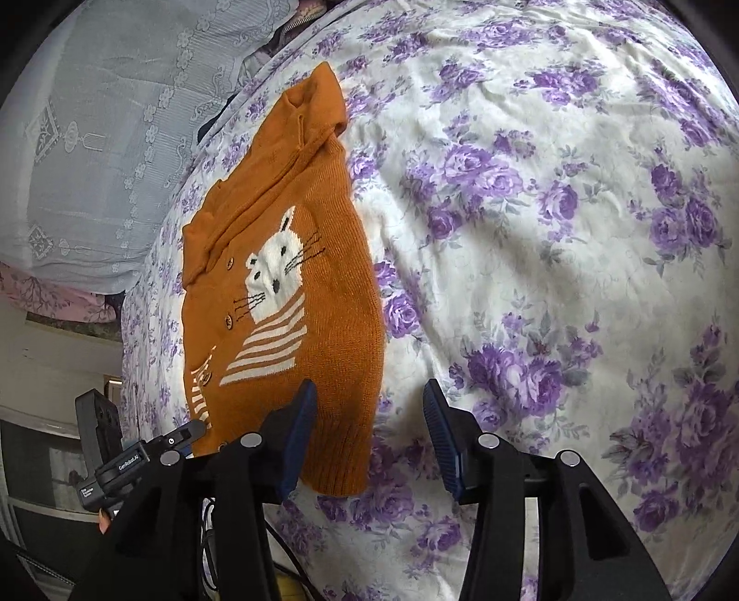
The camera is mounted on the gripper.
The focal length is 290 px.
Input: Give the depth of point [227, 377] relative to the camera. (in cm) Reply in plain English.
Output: Point [227, 377] has a depth from the camera of 16.0 centimetres.
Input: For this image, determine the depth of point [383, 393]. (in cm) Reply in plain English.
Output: Point [383, 393] has a depth from the camera of 13.0 centimetres.
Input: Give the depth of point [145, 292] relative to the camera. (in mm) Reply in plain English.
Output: In camera coordinates, point [145, 292] has a depth of 710 millimetres.
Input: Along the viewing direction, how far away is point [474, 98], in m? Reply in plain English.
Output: Along the camera's viewing axis, point [474, 98] is 0.124 metres out.
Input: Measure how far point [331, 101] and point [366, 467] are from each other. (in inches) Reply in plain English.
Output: Straight-line distance, point [331, 101] to point [366, 467]: 10.6 inches.
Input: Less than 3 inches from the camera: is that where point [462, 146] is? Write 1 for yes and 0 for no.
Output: 0
